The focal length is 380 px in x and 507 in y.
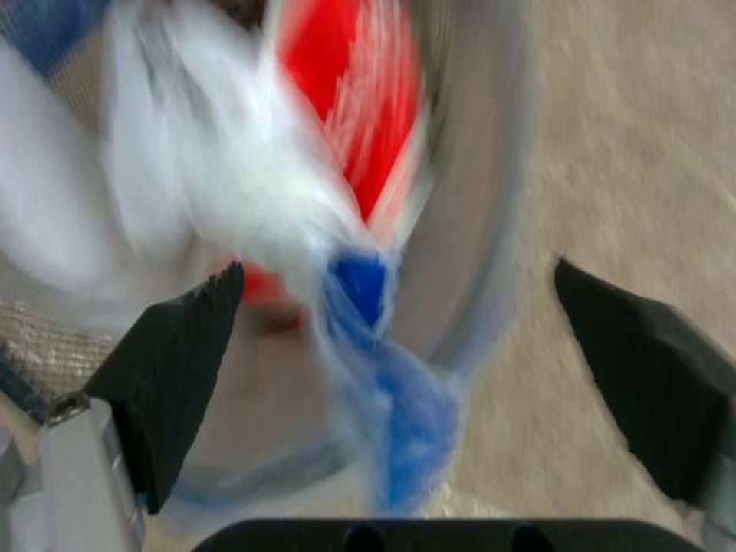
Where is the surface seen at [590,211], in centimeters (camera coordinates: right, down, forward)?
(37.7, -7.9, 63.6)

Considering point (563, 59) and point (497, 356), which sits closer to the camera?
point (497, 356)

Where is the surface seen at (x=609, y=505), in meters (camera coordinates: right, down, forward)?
(0.332, 0.242, 0.513)

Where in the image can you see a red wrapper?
(361, 116)

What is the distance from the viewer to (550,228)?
60.4 cm

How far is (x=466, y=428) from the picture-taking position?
0.486 meters

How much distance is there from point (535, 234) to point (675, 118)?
0.435 meters

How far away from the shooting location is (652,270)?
64.1cm

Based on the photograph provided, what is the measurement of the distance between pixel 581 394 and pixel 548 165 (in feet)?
0.942

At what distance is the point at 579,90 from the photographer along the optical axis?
0.705 meters

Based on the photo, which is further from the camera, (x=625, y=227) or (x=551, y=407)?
(x=625, y=227)

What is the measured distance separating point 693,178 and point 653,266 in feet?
0.675

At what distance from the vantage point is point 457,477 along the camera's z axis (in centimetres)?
46.7

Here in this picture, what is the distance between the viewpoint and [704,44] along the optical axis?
0.836 meters

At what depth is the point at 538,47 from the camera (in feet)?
2.305

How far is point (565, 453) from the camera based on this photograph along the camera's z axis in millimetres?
516

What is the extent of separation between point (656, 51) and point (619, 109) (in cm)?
18.3
